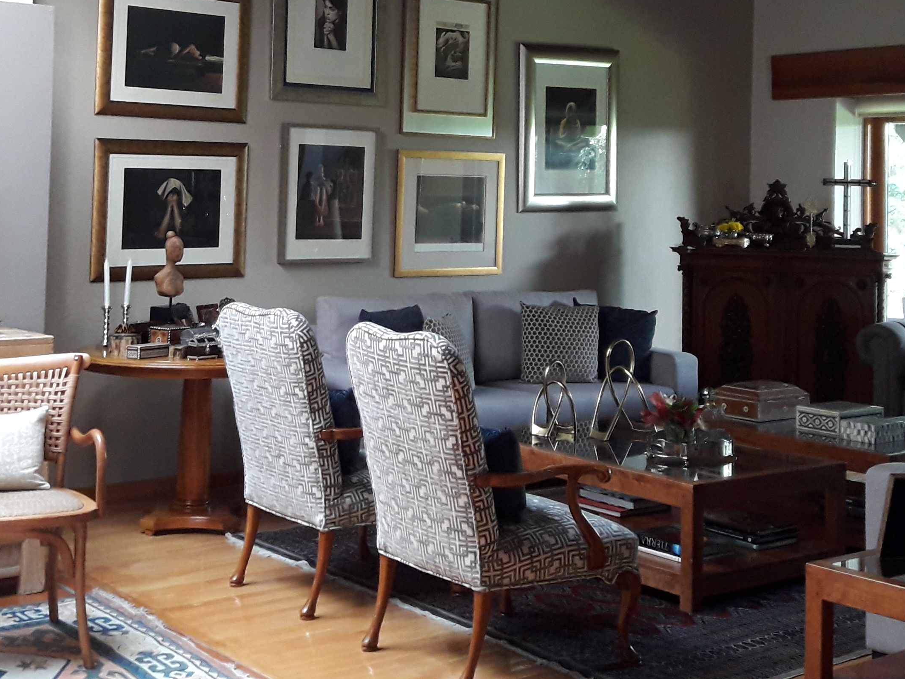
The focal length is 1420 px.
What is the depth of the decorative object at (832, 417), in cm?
633.7
